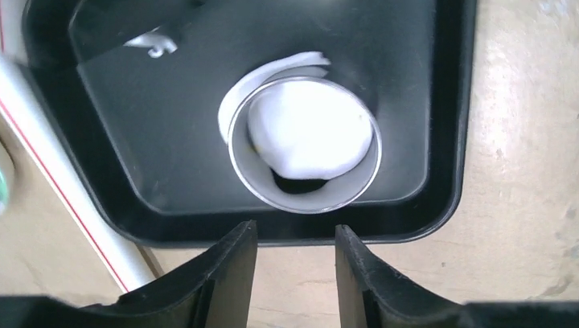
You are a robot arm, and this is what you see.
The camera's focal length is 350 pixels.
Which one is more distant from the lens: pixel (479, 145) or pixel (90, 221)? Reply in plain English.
Pixel (90, 221) sits farther back.
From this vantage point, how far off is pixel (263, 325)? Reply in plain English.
About 320 millimetres from the camera.
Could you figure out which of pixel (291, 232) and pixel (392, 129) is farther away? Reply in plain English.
That would be pixel (291, 232).
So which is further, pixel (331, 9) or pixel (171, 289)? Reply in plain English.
Farther: pixel (331, 9)
